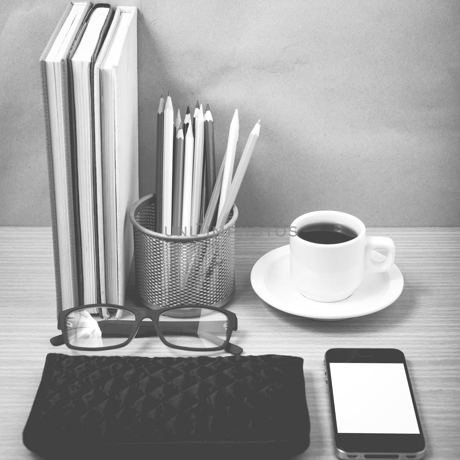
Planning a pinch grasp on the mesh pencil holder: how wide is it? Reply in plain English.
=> Side to side, the width of the mesh pencil holder is about 9 centimetres.
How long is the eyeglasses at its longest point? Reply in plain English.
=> Lengthwise, the eyeglasses comes in at around 14 centimetres.
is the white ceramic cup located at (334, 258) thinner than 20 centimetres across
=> Yep
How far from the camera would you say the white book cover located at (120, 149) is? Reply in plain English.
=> The white book cover located at (120, 149) lies at roughly 61 centimetres from the camera.
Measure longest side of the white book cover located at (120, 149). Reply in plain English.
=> At its longest, the white book cover located at (120, 149) measures roughly 24 centimetres.
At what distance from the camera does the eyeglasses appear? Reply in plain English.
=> In camera coordinates, the eyeglasses has a depth of 63 centimetres.
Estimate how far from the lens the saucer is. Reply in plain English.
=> The camera is separated from the saucer by 64 centimetres.
